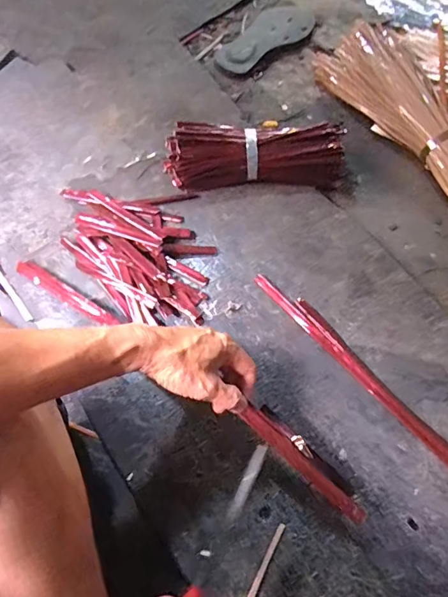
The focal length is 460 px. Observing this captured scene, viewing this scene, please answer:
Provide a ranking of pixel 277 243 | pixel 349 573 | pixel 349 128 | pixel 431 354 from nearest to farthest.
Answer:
pixel 349 573
pixel 431 354
pixel 277 243
pixel 349 128

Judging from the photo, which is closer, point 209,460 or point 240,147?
point 209,460

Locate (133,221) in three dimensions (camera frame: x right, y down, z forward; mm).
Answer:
(-126, -107, 634)

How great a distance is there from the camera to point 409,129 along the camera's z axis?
0.72 m

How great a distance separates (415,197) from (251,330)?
0.34m

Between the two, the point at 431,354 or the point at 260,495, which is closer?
the point at 260,495

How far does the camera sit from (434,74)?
73.0 centimetres

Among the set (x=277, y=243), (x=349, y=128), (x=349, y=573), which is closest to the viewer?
(x=349, y=573)

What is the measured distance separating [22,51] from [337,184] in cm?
57.1

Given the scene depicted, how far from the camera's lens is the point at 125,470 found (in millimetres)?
497

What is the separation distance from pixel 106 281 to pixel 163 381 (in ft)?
0.73

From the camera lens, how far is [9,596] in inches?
14.02

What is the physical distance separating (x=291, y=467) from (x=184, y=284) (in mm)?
255

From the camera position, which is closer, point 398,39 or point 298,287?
point 298,287

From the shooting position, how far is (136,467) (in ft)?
1.64

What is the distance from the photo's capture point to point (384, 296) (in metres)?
0.58

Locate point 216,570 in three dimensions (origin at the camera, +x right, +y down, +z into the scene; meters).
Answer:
(-0.007, 0.271, 0.453)

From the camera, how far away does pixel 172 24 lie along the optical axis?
0.83 m

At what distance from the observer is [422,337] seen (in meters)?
0.55

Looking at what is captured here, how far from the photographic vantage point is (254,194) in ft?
2.16

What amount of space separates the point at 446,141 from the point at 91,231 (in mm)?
536

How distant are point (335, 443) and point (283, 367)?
0.10 metres

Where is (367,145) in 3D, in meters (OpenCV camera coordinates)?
(0.232, -0.248, 0.738)
